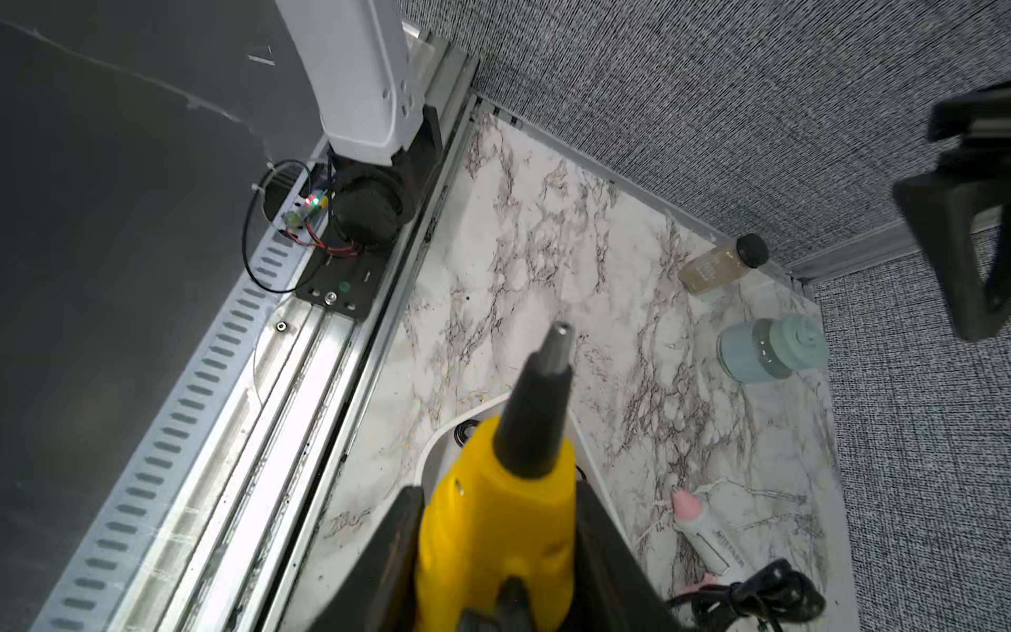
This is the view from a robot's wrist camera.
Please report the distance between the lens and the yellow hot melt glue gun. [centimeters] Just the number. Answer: 6.8
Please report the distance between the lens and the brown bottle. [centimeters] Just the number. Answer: 49.3
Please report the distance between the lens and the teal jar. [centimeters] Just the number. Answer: 45.8
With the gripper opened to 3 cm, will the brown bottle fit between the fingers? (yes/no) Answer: no
